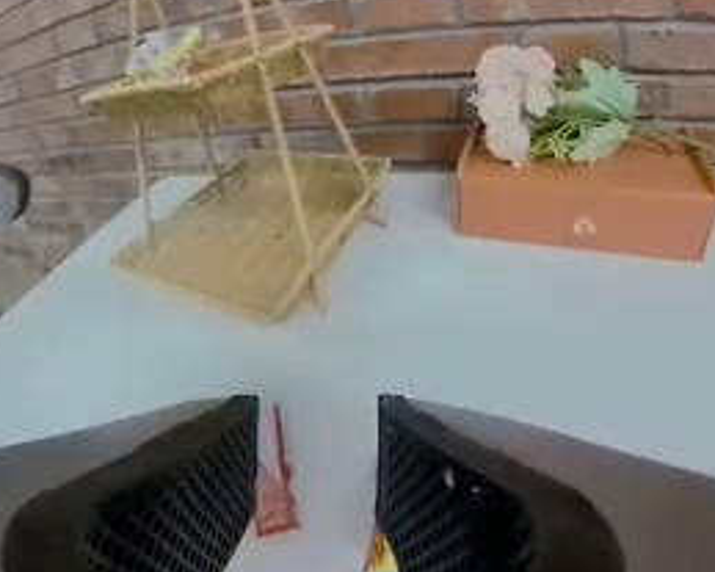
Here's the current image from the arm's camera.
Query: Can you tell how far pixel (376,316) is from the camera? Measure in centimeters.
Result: 37 centimeters.
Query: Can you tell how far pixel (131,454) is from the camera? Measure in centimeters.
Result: 7 centimeters.
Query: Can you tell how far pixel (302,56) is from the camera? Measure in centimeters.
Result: 31 centimeters.
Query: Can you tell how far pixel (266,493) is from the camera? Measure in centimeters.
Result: 25 centimeters.
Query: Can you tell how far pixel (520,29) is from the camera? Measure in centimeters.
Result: 40 centimeters.
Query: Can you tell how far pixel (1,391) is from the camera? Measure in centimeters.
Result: 34 centimeters.
